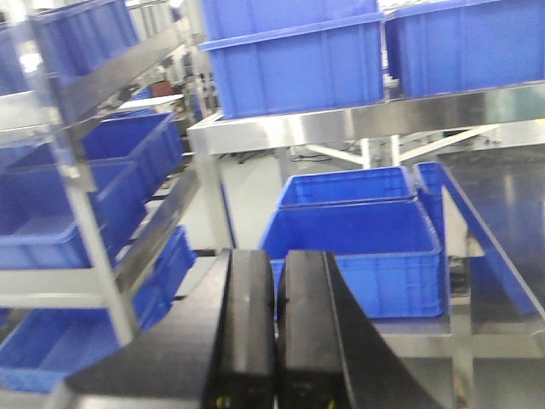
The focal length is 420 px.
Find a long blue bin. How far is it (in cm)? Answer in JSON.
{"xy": [318, 66], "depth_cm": 78.8}
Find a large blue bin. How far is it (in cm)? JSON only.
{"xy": [455, 46], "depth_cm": 74.8}
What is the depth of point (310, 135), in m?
0.782
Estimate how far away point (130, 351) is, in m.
0.070
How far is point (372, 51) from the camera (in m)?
0.764
